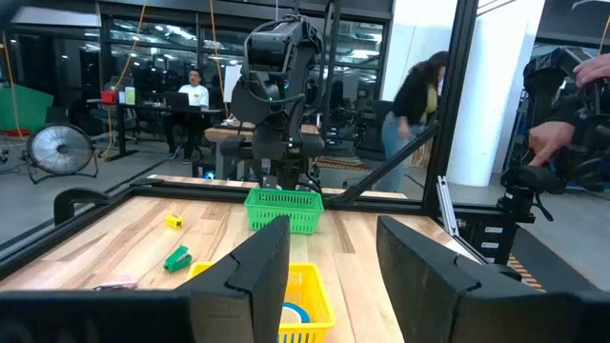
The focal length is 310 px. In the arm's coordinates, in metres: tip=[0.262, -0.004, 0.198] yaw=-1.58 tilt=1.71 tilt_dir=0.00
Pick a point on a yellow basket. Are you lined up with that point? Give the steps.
Yellow basket: at (306, 294)
Where the gripper would land if lowered vertically: below the picture
Offset right in the picture ≈ 0.006 m
Offset up in the picture ≈ 0.243 m
Picture right, in the arm's axes = (cos(yaw), sin(yaw)) = (cos(-1.58), sin(-1.58)) = (-0.009, -1.000)
Picture up, in the arm's axes = (-sin(yaw), cos(yaw)) = (1.000, -0.009)
Move = offset right × picture right + offset up × picture up = 0.006 × (-0.009, -1.000) + 0.243 × (1.000, -0.009) = (0.243, -0.008) m
New position = tip + move = (0.262, -0.004) + (0.243, -0.008) = (0.505, -0.012) m
Length of the move = √(0.243² + (-0.008)²) = 0.243 m
Lined up (within 0.02 m)? 0.243 ≥ 0.02, so no
